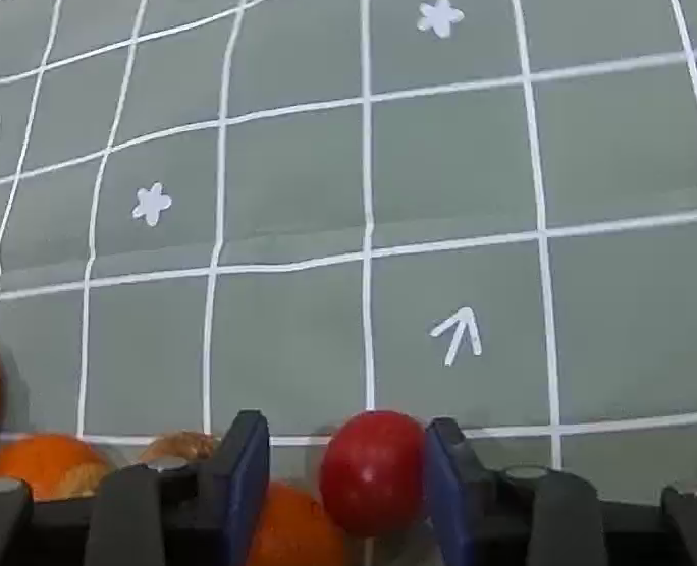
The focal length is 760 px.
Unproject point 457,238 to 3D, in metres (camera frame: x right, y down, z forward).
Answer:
(0.028, -0.012, 0.199)

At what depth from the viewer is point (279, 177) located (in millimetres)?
226

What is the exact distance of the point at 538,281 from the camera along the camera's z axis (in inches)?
7.40

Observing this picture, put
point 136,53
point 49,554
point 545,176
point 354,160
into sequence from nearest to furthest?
point 49,554 → point 545,176 → point 354,160 → point 136,53

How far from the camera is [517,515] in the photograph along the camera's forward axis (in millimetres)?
102

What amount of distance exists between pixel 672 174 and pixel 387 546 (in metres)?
0.118

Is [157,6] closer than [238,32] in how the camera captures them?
No

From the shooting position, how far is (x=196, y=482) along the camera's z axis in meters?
0.108

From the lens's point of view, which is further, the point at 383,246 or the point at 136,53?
the point at 136,53

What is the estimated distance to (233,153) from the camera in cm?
23.5

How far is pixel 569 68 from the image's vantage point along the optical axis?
203 millimetres

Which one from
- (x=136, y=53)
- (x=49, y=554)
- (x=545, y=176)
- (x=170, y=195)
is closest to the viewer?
(x=49, y=554)

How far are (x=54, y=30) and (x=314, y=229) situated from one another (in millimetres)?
167

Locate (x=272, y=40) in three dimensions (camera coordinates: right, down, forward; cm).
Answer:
(-2.5, -8.1, 24.6)

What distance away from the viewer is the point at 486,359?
186 mm

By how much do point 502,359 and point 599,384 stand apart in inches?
0.98

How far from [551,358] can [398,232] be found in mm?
54

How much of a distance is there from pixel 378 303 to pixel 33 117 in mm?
169

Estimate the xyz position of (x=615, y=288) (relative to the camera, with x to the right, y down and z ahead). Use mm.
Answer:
(66, 2, 180)

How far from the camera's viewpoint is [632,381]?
0.564ft

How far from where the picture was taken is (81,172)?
0.258 metres

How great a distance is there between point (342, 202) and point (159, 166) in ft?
0.226

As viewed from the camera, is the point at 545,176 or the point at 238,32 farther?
the point at 238,32
